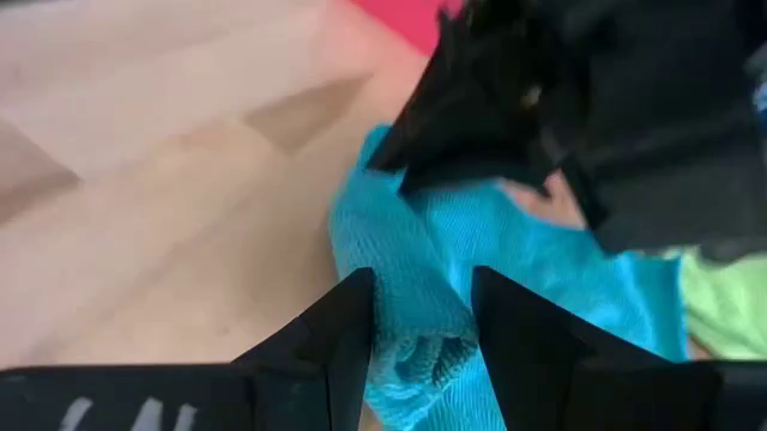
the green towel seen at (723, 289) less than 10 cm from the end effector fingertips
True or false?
false
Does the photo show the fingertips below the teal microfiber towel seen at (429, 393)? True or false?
false
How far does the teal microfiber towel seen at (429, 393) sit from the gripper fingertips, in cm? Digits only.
3.3
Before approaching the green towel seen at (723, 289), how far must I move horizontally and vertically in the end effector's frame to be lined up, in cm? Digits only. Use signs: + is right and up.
22.8, -9.0
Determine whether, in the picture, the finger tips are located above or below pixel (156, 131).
below
